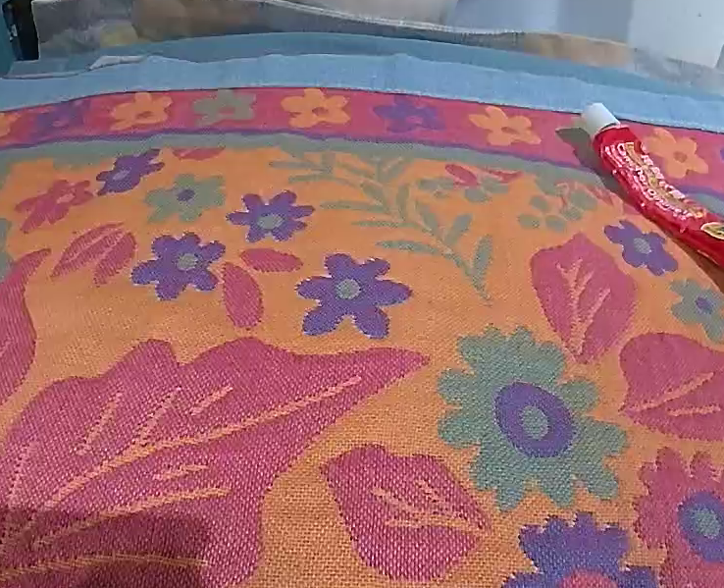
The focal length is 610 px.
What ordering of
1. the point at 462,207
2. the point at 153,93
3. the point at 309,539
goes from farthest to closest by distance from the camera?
the point at 153,93, the point at 462,207, the point at 309,539

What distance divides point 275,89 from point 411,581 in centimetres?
20.9

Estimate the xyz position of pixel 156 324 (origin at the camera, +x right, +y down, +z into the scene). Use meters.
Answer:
(-0.052, 0.007, 0.149)

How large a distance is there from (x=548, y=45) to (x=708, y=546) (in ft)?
0.802

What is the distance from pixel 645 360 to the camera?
150mm

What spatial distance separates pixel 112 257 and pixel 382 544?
4.50 inches

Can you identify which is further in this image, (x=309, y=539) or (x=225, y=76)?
(x=225, y=76)

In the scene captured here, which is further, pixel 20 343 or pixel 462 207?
pixel 462 207

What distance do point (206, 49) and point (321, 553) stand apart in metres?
0.240

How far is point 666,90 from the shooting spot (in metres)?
0.259

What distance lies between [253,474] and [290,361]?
1.24 inches

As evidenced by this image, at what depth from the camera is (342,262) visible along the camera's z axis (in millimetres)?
170

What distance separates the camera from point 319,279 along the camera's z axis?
0.164 m

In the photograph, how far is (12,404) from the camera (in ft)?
0.418

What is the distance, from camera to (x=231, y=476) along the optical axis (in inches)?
4.66

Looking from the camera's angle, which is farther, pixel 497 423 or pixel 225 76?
pixel 225 76

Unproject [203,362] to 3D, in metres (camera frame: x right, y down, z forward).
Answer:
(-0.038, 0.016, 0.141)

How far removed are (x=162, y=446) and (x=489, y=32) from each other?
0.244m

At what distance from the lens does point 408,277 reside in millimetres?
167

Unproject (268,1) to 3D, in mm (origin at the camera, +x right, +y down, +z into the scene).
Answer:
(-41, -142, 264)

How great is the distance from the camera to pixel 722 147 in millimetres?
232

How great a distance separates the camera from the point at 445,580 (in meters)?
0.104

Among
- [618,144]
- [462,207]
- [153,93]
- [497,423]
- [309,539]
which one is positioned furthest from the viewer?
[153,93]
